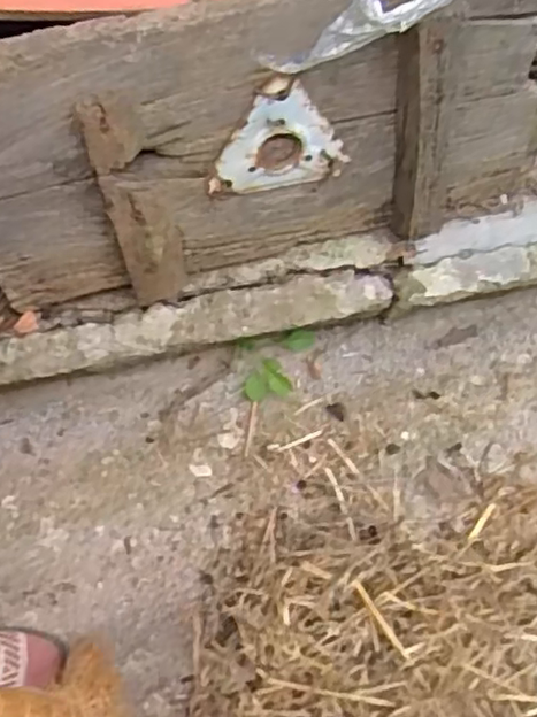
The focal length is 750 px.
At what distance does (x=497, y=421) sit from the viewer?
1078 mm

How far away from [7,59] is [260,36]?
0.238m

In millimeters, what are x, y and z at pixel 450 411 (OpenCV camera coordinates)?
(255, 71, 1074)

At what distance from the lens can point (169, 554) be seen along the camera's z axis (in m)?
1.022

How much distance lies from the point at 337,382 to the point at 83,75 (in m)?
0.573

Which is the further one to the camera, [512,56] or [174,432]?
[174,432]

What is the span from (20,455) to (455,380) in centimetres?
61.8

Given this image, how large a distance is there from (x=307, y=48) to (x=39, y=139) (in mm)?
282

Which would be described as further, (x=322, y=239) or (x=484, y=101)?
(x=322, y=239)

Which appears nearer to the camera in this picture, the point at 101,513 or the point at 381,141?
the point at 381,141

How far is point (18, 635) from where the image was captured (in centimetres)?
96.1

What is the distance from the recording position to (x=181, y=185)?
82.7 centimetres

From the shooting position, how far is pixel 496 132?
2.951ft

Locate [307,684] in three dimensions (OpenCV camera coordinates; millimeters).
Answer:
(43, 362, 903)

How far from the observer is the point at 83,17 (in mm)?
666

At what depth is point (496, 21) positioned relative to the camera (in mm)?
753

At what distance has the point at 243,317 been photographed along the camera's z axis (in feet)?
3.138

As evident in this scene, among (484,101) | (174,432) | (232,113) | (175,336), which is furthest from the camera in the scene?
(174,432)

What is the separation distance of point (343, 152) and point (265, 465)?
1.459 feet

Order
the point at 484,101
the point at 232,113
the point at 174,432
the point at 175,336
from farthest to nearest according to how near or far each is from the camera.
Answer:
1. the point at 174,432
2. the point at 175,336
3. the point at 484,101
4. the point at 232,113

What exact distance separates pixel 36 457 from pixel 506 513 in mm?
637

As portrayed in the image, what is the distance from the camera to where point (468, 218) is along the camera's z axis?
0.997 meters

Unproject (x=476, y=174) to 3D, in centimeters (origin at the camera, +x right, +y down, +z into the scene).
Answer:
(27.1, -24.1, 95.0)
